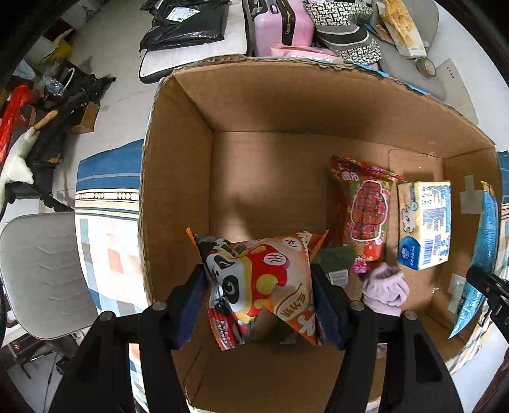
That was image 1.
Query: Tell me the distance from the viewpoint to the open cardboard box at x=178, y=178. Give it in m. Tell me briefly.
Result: Looks like 0.125 metres.
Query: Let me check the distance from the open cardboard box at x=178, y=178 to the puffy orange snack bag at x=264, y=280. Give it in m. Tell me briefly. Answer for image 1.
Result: 0.087 metres
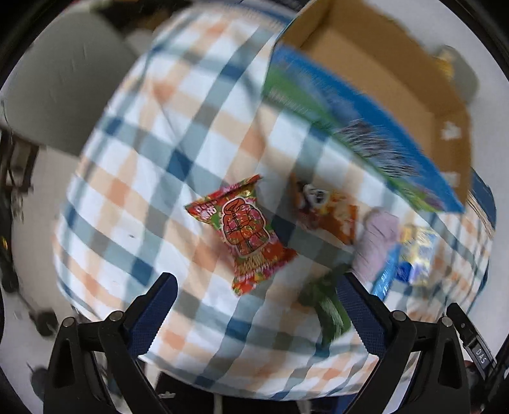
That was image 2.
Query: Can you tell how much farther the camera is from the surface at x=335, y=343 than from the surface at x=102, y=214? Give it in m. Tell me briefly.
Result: I'd say 0.041 metres.
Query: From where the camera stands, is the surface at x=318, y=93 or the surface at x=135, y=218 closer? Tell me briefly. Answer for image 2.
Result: Looks like the surface at x=318, y=93.
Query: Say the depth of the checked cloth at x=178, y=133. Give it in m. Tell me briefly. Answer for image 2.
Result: 0.210 metres or so.
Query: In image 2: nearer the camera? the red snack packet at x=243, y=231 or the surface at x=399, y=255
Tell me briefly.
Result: The red snack packet at x=243, y=231 sits closer.
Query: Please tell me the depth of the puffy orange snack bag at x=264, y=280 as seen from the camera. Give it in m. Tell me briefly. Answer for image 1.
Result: I'd estimate 0.089 metres.
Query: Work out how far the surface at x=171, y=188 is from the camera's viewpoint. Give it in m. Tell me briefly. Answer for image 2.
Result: Roughly 0.207 metres.
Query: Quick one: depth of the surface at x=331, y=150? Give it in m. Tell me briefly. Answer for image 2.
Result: It's roughly 0.236 metres from the lens.
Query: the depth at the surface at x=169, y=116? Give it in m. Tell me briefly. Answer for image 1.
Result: 0.101 metres from the camera.
